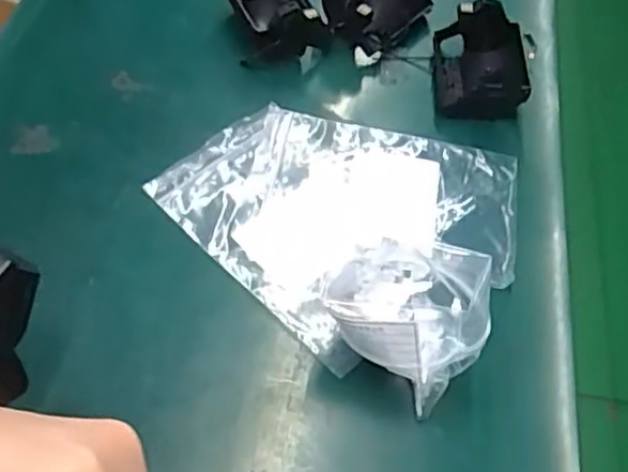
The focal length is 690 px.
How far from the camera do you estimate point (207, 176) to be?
0.389 m

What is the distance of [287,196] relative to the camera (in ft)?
1.240

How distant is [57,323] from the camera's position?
0.336 metres

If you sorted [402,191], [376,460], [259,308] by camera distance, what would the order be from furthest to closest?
1. [402,191]
2. [259,308]
3. [376,460]

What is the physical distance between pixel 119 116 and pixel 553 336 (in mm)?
276

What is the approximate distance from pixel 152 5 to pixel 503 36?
0.241 metres

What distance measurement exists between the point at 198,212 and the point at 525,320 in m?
0.182

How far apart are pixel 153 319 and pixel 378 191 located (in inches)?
5.58

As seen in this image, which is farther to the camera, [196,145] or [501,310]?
[196,145]

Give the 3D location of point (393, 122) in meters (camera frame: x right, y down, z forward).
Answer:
(0.050, -0.071, 0.435)

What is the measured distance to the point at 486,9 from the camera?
443mm

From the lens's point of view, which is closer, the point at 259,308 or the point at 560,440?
the point at 560,440

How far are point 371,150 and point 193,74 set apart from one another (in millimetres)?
125

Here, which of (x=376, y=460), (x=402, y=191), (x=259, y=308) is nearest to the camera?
(x=376, y=460)

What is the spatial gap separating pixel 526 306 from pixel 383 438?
10.5 centimetres

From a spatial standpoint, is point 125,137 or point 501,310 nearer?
point 501,310

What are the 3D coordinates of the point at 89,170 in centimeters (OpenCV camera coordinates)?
(-12.6, -3.7, 39.2)

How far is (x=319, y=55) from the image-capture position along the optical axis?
458mm

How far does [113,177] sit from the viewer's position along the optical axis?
389 millimetres

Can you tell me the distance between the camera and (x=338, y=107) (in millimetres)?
435

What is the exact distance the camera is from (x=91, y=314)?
0.342 metres

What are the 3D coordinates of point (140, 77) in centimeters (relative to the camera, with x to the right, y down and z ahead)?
(-10.8, -9.9, 43.4)

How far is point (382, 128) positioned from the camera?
16.57 inches
